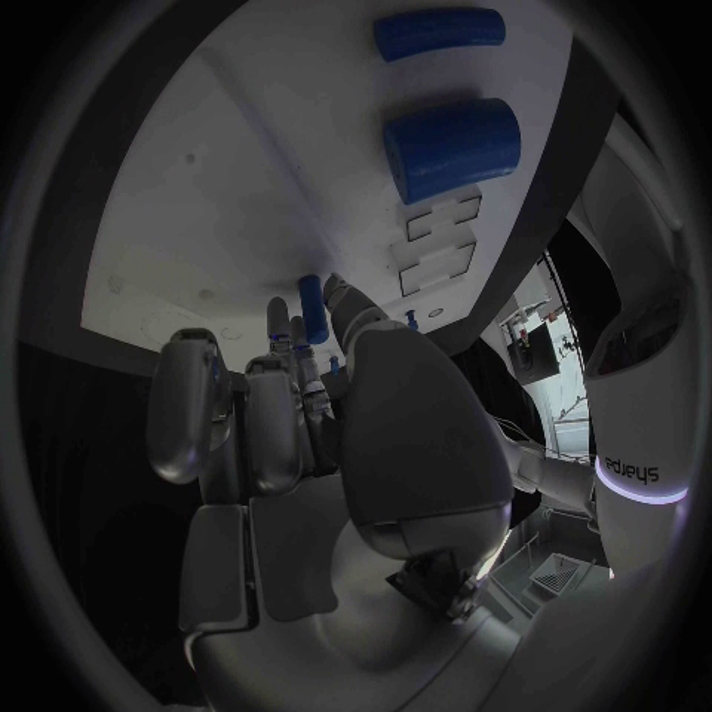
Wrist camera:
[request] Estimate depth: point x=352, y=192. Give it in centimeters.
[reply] approx. 10.1cm
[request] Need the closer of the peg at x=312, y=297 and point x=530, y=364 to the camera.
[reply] the peg at x=312, y=297
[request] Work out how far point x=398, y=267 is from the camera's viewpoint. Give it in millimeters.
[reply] approx. 145mm
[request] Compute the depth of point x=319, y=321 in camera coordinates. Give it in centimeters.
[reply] approx. 12.8cm
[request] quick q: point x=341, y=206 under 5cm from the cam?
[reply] no
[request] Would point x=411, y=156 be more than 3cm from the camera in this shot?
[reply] yes
